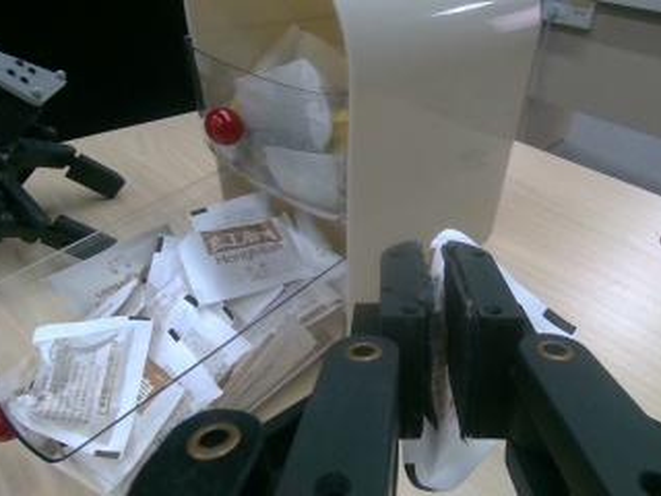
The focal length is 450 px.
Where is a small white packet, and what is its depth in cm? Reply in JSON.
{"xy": [81, 397], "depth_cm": 18.9}
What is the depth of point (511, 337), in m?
0.075
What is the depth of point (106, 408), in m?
0.190
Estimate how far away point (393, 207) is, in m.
0.229
